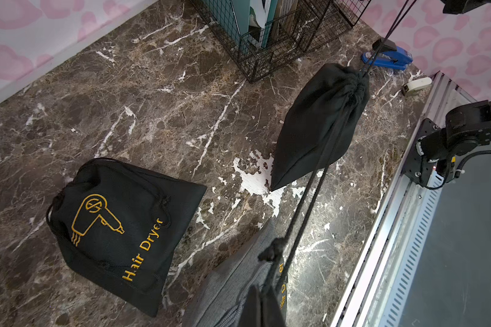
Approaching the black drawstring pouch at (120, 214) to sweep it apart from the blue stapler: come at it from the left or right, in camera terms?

right

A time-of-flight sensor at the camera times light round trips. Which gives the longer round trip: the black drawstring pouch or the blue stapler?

the blue stapler

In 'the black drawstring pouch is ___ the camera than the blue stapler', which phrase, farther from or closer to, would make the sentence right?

closer to

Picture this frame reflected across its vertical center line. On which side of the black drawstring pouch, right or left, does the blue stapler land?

left

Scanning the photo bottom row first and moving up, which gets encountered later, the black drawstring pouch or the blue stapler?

the blue stapler

